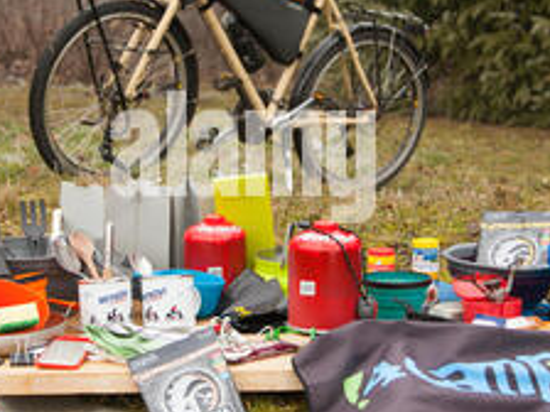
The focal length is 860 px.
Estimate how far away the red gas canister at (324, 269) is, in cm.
240.6
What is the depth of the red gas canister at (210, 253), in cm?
275.0
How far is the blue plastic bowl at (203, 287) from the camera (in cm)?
258.4
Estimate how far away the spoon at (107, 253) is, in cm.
267.5
